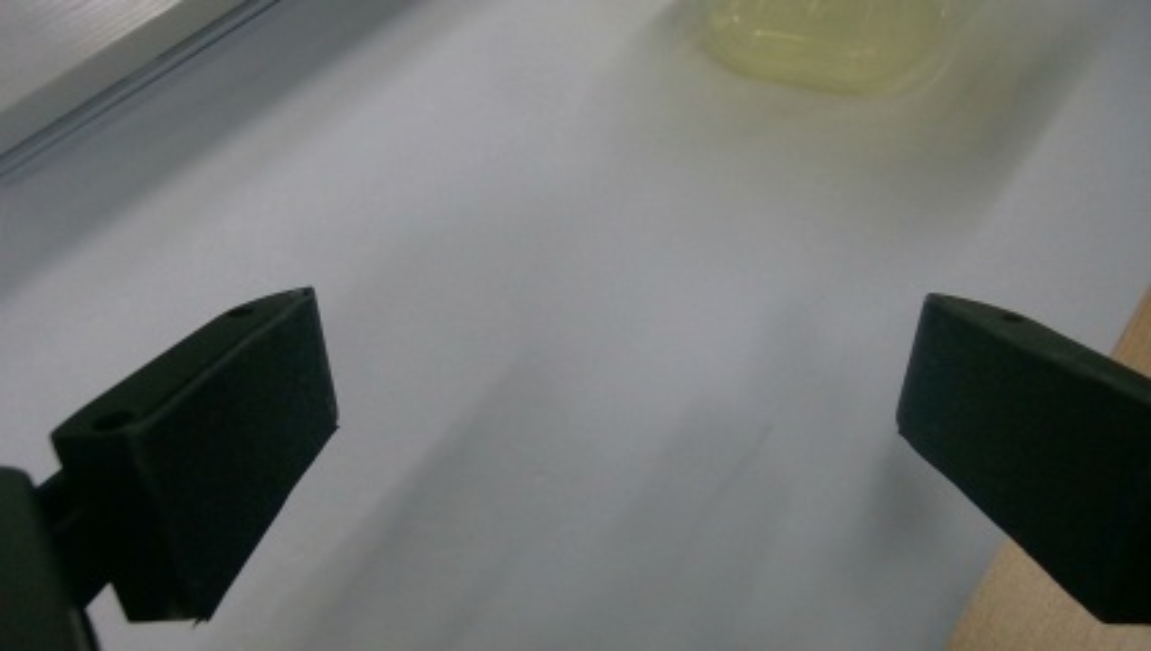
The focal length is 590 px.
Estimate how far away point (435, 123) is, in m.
0.168
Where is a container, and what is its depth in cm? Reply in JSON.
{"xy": [826, 42], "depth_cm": 17.3}
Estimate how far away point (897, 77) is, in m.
0.165
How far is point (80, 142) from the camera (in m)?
0.173
